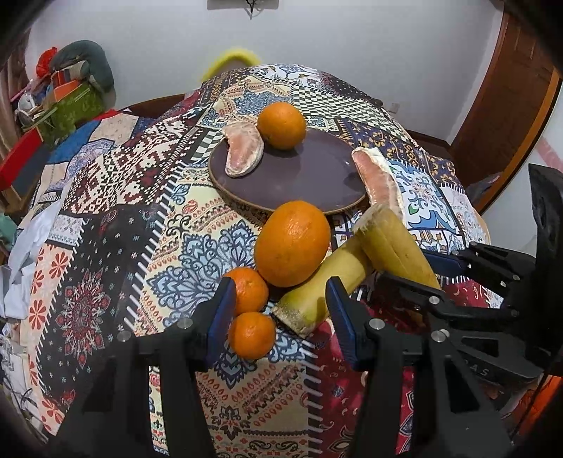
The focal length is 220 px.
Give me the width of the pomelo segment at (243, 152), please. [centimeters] I'd estimate 4.4 cm.
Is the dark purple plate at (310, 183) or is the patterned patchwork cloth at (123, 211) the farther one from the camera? That would be the dark purple plate.
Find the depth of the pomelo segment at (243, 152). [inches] Close to 9.4 in.
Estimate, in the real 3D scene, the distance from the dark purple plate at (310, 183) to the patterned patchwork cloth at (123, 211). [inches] Estimated: 8.2 in.
